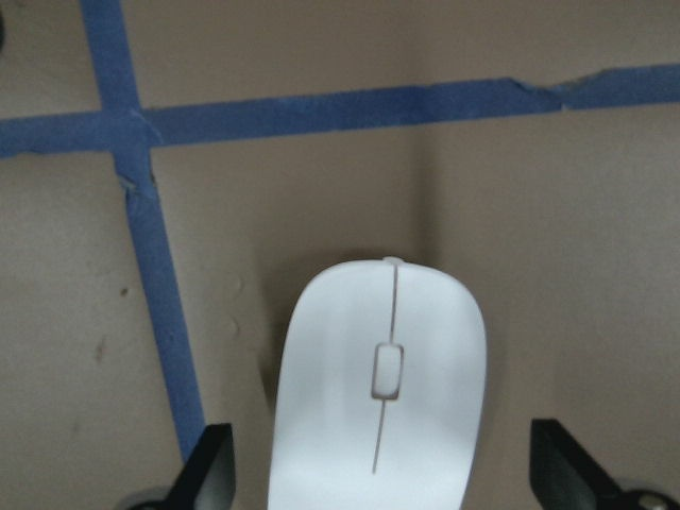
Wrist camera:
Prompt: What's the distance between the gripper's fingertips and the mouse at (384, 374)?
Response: Close to 36 millimetres.

